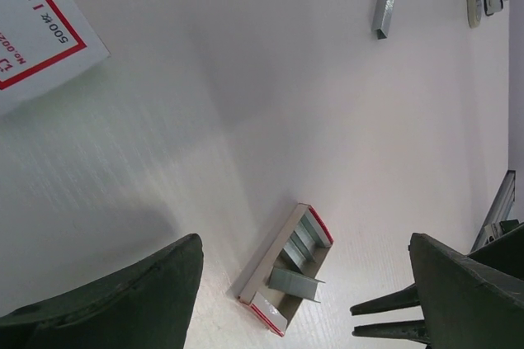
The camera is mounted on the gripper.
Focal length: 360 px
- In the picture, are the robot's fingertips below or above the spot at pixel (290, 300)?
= above
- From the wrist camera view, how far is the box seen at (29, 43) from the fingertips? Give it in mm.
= 110
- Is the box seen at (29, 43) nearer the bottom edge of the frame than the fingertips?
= no
